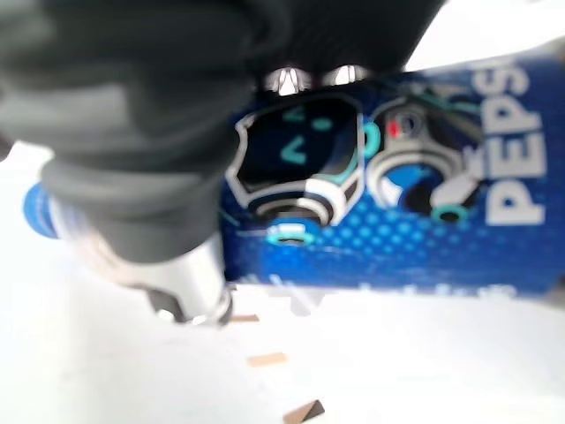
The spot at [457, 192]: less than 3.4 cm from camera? no
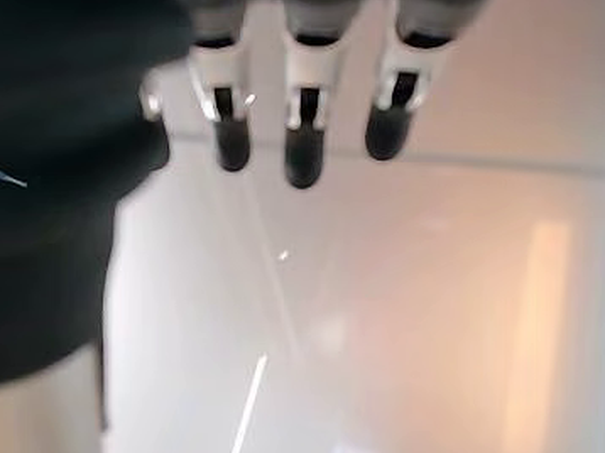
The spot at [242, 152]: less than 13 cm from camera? no
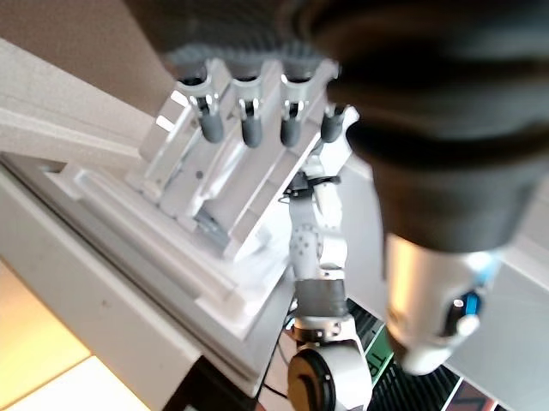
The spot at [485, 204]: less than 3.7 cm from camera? no
